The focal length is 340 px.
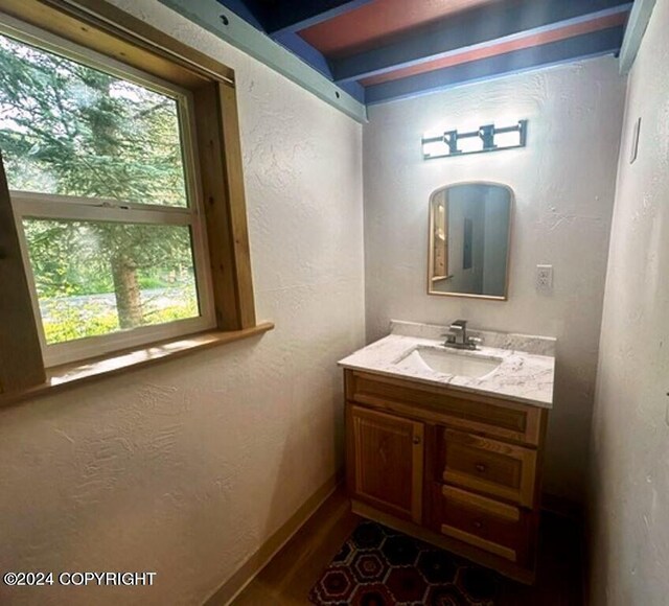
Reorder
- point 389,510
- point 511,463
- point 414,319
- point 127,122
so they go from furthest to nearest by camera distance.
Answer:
point 414,319
point 389,510
point 511,463
point 127,122

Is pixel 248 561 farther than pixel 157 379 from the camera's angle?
Yes

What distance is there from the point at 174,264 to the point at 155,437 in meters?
0.56

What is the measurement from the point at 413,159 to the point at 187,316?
4.49 ft

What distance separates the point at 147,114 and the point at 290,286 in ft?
2.58

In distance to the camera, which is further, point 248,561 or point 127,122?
point 248,561

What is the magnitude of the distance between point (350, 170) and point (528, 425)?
1.46 m

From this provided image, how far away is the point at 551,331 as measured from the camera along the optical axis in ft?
5.32

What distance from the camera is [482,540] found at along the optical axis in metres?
1.39

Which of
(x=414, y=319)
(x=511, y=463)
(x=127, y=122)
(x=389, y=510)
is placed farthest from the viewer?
(x=414, y=319)

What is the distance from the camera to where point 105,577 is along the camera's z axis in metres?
0.97

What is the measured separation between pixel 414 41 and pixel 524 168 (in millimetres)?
729

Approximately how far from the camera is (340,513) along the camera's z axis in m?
1.79

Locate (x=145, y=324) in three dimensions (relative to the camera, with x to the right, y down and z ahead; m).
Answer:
(-0.61, 0.07, 1.11)

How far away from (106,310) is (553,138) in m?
1.85

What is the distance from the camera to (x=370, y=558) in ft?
4.99

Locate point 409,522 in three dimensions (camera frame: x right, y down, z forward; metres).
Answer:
(0.34, 1.00, 1.56)

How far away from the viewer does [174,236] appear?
117cm

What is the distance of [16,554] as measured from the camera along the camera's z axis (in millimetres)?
807

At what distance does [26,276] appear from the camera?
2.63 feet

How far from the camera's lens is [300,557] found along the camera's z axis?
153cm

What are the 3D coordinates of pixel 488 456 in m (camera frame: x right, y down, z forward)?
(0.60, 0.59, 1.33)
